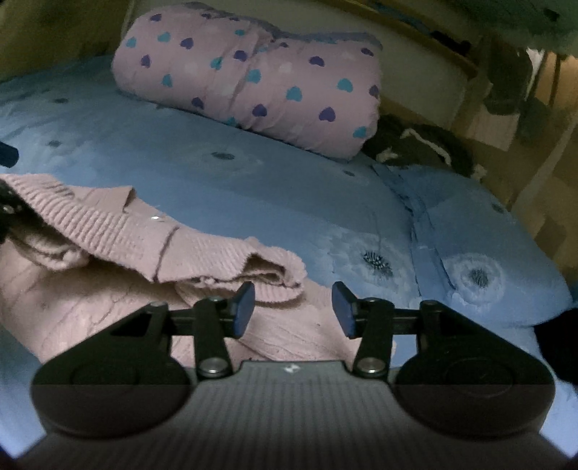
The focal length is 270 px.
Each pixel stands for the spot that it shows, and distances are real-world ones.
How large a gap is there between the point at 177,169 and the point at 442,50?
1.224 meters

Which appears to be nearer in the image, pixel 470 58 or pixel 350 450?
pixel 350 450

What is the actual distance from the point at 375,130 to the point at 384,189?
17.9 cm

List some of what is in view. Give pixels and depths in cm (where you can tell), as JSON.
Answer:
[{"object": "garment", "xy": [108, 231], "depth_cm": 14.0}, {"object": "white cord", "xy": [433, 144]}]

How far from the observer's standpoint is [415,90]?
108.9 cm

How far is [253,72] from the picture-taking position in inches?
24.91

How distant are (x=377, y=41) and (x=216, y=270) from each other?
3.046 ft

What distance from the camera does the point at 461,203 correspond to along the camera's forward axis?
566 mm

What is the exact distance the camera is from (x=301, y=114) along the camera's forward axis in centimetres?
67.1

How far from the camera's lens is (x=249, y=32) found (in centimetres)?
65.3

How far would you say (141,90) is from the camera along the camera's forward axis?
0.671 metres

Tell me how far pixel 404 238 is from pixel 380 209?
11.0cm

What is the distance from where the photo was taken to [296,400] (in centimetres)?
4.5

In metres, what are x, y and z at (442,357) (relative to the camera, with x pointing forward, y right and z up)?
(0.053, 0.037, -0.033)

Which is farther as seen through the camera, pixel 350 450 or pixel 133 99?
pixel 133 99

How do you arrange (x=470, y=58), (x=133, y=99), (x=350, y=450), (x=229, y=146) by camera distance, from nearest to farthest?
(x=350, y=450) < (x=229, y=146) < (x=133, y=99) < (x=470, y=58)

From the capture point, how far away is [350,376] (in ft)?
0.177

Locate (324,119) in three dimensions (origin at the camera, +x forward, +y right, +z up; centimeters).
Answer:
(67.2, 8.1, 27.5)
